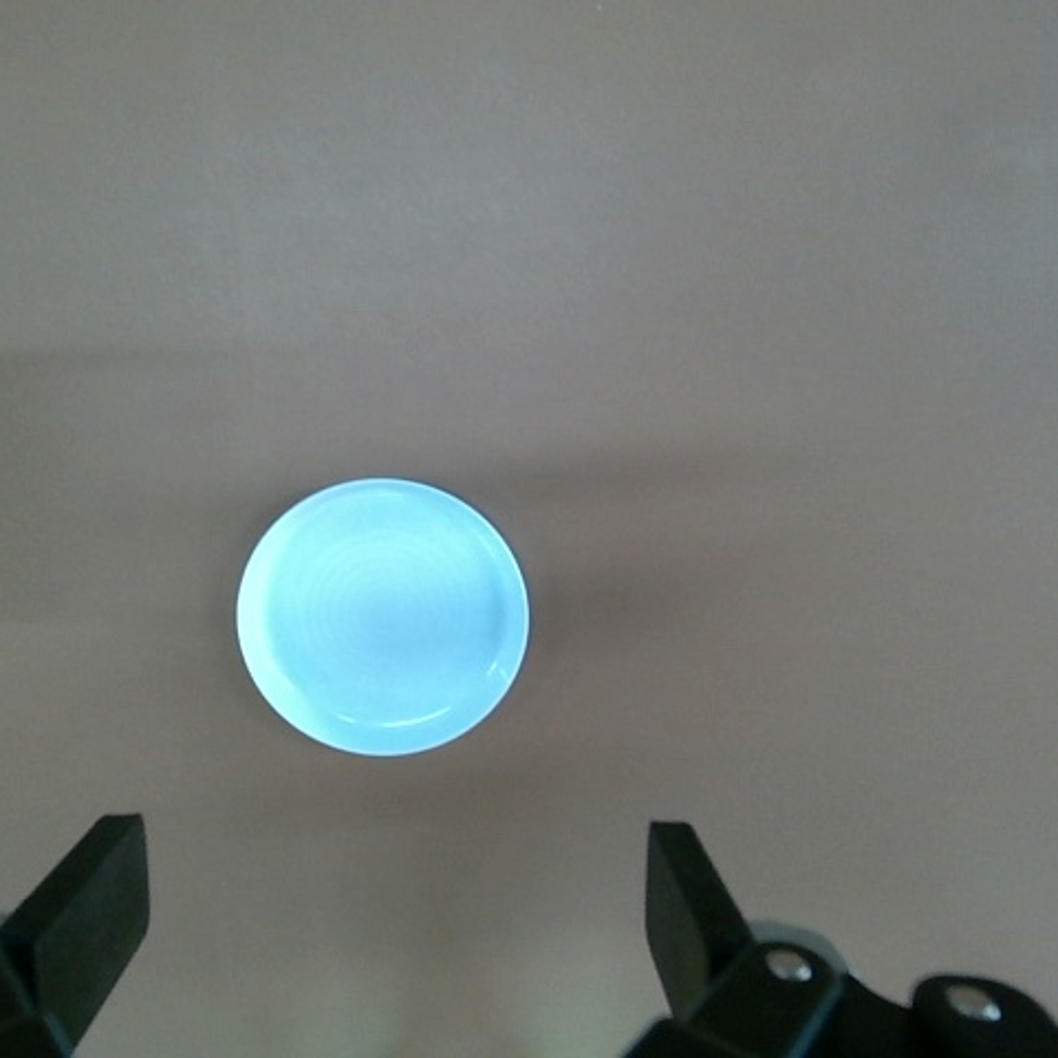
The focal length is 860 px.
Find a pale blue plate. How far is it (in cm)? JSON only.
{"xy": [384, 605], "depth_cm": 55.1}
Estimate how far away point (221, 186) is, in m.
0.498
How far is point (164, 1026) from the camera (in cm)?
61.2
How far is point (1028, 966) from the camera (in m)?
0.627
